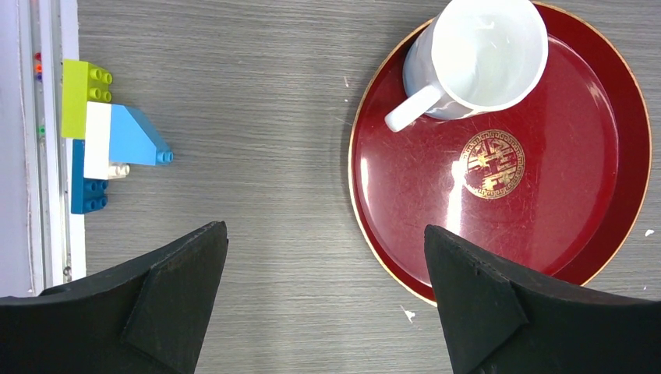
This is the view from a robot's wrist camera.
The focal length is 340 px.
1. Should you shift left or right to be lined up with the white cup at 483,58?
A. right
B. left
A
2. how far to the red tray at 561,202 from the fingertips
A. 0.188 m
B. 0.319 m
B
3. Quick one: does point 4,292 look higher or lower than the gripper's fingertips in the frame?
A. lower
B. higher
A
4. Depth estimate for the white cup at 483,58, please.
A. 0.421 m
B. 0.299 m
B
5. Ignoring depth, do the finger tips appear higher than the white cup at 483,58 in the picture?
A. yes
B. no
B
